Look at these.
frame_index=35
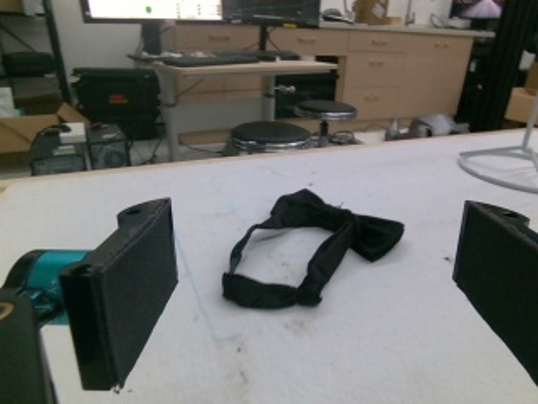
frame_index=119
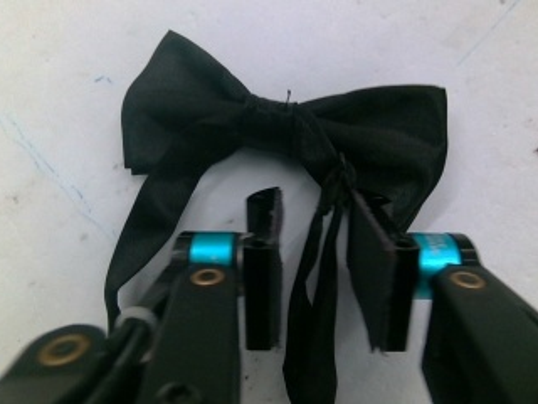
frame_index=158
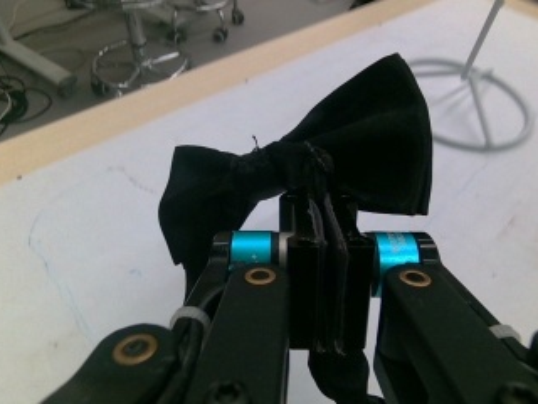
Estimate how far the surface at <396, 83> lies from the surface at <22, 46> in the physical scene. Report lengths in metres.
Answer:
Around 1.75 meters
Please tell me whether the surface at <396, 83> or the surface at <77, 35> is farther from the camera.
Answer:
The surface at <77, 35>
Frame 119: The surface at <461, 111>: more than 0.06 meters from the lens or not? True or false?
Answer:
True
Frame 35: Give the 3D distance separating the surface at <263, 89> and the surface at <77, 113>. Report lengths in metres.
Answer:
Around 1.11 meters
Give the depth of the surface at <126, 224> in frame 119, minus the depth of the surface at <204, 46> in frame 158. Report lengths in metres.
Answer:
-1.51 meters
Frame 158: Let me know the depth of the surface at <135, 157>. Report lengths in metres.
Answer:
Around 0.27 meters
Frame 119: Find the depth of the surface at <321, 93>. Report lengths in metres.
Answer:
Around 0.13 meters
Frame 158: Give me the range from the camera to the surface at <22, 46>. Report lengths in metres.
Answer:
Around 1.43 meters
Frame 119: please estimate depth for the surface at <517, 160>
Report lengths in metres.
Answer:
Around 0.11 meters
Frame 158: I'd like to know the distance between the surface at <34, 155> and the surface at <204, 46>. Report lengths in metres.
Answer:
Around 1.48 meters
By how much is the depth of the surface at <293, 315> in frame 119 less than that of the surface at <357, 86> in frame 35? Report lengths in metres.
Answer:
2.84 meters
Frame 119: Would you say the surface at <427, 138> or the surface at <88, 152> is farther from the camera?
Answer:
The surface at <88, 152>
